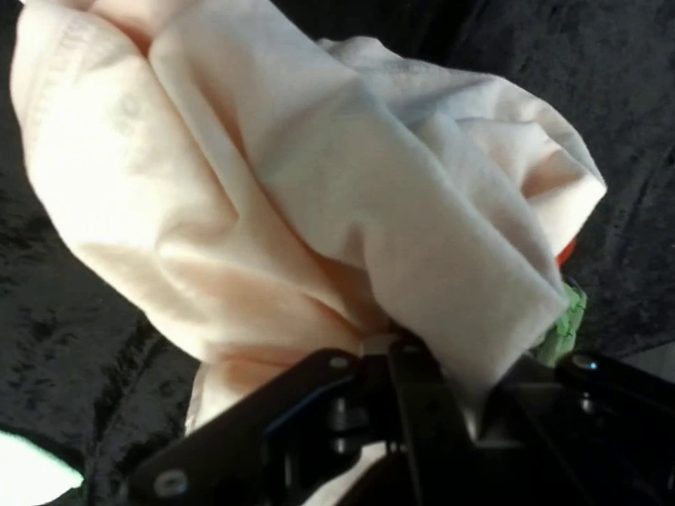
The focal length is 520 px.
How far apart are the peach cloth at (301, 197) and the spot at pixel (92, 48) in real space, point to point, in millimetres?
Looks like 73 millimetres.
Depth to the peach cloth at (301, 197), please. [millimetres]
Approximately 140 millimetres.
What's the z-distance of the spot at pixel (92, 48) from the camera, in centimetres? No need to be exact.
I'd estimate 14 centimetres.
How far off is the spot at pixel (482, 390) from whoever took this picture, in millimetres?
I'd say 125 millimetres.
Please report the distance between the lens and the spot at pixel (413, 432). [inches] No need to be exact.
4 inches or so.
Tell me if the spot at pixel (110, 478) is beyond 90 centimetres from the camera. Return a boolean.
False
